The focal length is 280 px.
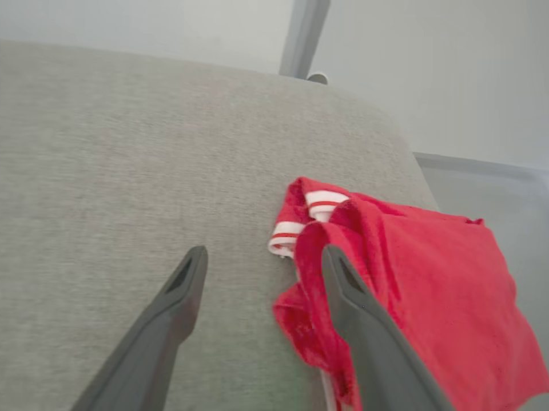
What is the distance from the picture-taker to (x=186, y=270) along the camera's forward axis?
0.310 ft

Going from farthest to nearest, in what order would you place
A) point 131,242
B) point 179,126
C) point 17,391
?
1. point 179,126
2. point 131,242
3. point 17,391

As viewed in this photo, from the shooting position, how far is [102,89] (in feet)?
0.850

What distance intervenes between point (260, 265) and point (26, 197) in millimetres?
162

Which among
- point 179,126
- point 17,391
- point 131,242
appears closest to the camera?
point 17,391

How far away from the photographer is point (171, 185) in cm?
21.3

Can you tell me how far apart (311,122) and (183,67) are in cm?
15.9

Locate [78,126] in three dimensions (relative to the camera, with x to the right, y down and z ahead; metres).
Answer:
(-0.162, -0.065, 0.223)

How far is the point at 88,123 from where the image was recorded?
0.228m

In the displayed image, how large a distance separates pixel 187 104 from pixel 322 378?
0.257 m

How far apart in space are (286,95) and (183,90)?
119mm

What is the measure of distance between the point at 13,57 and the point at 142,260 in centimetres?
26.7

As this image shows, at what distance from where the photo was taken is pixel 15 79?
0.785 feet

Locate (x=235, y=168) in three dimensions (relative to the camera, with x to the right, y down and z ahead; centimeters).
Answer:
(-3.4, -3.1, 24.2)

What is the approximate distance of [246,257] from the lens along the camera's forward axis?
0.646 feet

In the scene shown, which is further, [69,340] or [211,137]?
[211,137]

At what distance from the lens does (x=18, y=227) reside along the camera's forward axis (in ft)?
0.535

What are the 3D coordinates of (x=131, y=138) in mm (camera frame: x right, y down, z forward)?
(-120, -56, 230)

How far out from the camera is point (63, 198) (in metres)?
0.182

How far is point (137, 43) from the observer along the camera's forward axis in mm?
418

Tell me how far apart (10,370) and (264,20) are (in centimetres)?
49.1

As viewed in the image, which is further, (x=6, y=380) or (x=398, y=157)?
(x=398, y=157)
